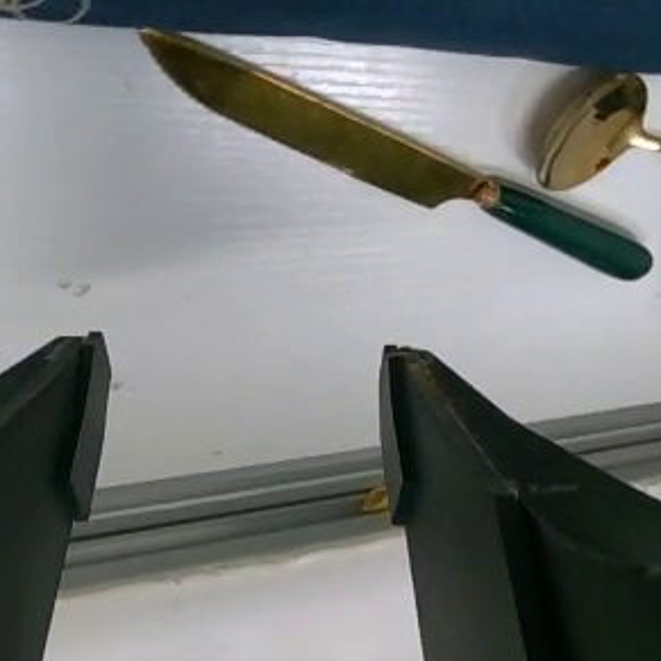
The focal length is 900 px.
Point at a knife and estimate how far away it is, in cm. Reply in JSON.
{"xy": [230, 85], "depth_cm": 21.8}
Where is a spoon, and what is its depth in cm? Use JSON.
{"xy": [598, 123], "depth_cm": 26.0}
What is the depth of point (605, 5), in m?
0.224
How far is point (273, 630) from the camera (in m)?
0.367
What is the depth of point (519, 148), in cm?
26.4
